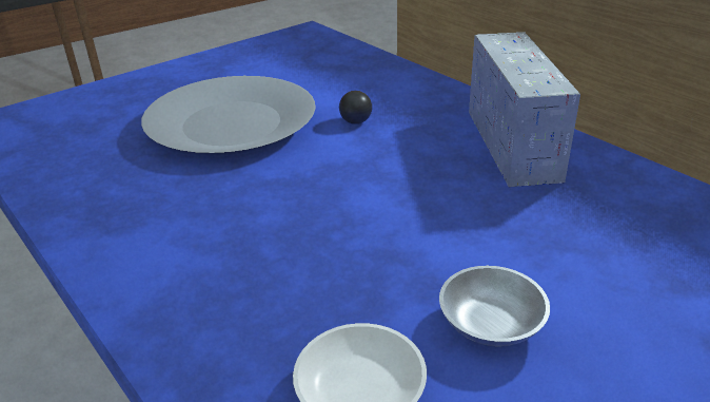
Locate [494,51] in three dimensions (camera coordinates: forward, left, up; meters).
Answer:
(0.674, -0.147, 0.157)

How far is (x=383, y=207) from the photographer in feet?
2.015

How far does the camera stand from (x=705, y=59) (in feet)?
2.567

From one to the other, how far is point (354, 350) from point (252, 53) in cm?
60.4

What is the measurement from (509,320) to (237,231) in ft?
0.833

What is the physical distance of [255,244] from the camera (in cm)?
57.3

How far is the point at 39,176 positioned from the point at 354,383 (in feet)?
1.412

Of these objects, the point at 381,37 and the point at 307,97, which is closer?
the point at 307,97

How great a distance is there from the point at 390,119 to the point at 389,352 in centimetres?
36.9

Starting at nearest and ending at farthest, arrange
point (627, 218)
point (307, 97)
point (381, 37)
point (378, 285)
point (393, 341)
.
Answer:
point (393, 341), point (378, 285), point (627, 218), point (307, 97), point (381, 37)

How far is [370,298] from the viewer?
51.2 cm

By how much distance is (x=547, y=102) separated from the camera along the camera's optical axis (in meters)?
0.587

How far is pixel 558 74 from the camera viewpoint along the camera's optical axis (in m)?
0.621

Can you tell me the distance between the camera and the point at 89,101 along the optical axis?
82.5cm

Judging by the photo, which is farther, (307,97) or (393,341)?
(307,97)

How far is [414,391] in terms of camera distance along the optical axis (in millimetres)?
418

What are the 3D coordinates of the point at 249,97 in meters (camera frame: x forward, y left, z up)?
(0.808, 0.131, 0.128)
